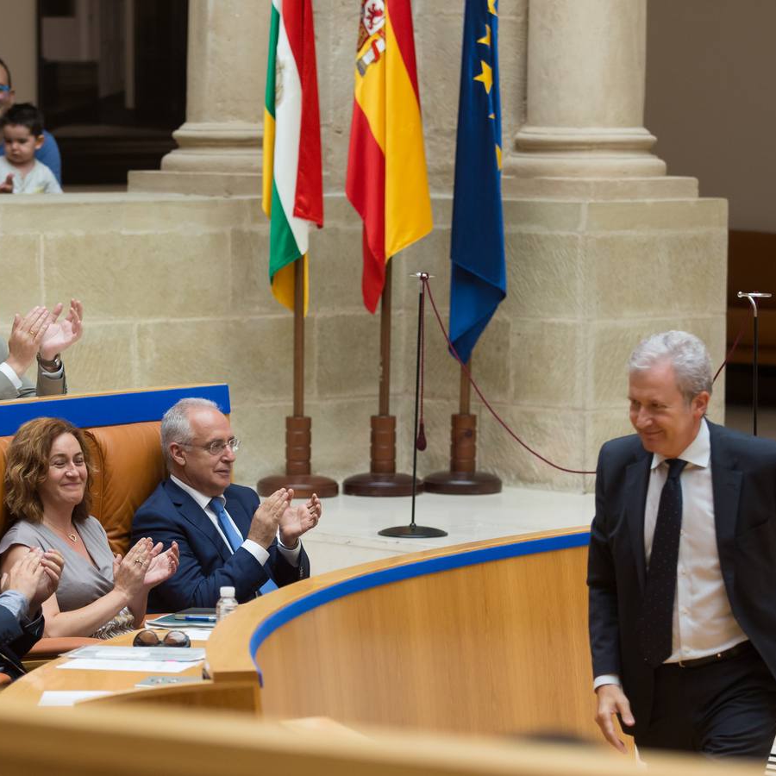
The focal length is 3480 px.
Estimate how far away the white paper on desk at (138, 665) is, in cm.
706.5
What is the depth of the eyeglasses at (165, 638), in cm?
767.5
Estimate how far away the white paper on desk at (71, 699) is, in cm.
653.9
